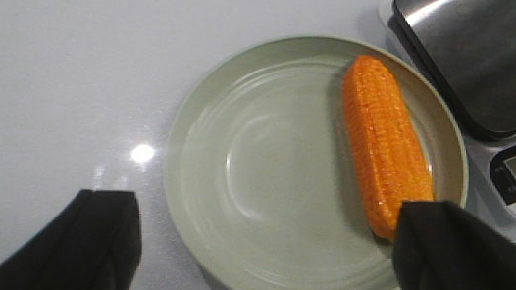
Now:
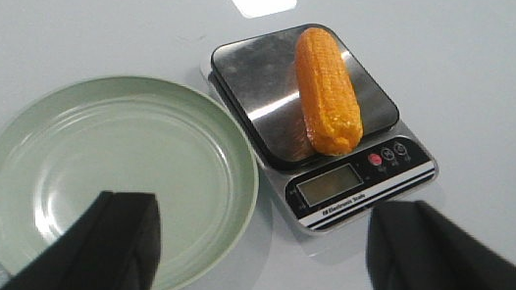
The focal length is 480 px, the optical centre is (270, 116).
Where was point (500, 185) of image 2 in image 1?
out of view
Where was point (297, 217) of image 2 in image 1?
[506, 202]
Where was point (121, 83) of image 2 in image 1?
[293, 35]
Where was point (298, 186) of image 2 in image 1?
[506, 162]
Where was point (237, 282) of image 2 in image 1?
hidden
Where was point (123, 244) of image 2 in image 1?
on the gripper
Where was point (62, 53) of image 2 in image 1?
out of view
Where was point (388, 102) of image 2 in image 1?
out of view
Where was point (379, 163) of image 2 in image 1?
out of view
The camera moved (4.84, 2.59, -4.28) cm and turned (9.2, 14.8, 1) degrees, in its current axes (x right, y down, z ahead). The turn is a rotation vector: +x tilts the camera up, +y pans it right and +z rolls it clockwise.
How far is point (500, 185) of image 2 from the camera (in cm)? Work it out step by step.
In image 1: out of view, so can't triangulate
Depth ≈ 45.0 cm
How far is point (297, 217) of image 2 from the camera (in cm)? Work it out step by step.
In image 1: (506, 202)
Lens distortion: small
Without the rotation = (506, 202) rotated by (-9.2, -14.8, -1) degrees = (375, 271)
Shift in x = 375 - 297 = 78 px
Pixels from centre = 375 - 270 = 105 px
Depth = (focal length · move right - pixels from centre · move ahead) / shift = (480 · 4.84 - 105 · (-4.28)) / 78 = (2323.2 - (-449.4)) / 78 = 2772.6 / 78 = 35.5 cm
